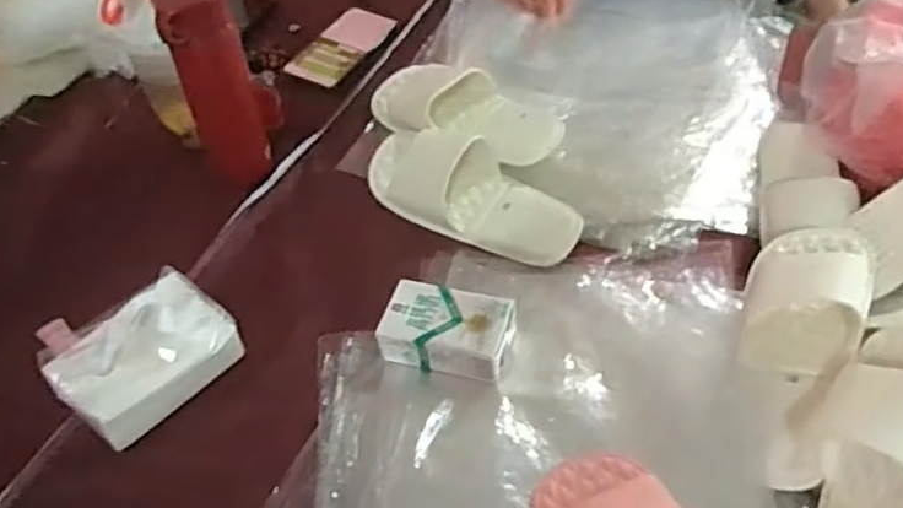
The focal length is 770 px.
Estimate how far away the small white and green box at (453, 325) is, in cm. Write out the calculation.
Endpoints: (380, 319), (510, 343)
Actual span ≈ 11.6 cm
Apparent span = √((510 − 380)² + (343 − 319)²) = 132 px
Depth = focal length × actual span ÷ apparent span = 770 × 11.6 ÷ 132 = 67.7 cm
